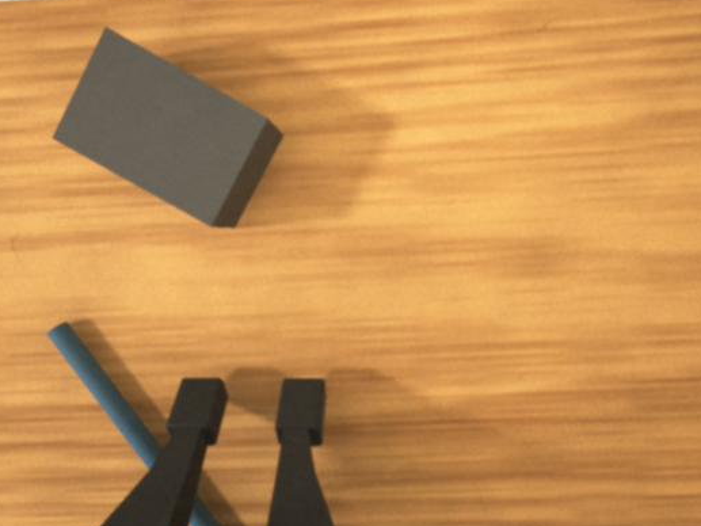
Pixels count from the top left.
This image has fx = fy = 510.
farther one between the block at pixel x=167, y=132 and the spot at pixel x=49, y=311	the spot at pixel x=49, y=311
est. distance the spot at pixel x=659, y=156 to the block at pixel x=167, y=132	12 centimetres
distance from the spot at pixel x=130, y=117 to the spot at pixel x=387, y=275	7 centimetres
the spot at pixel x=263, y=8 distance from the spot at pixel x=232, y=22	1 centimetre
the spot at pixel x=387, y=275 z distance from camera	14 centimetres
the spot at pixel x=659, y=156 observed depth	13 centimetres
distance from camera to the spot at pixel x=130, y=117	12 centimetres
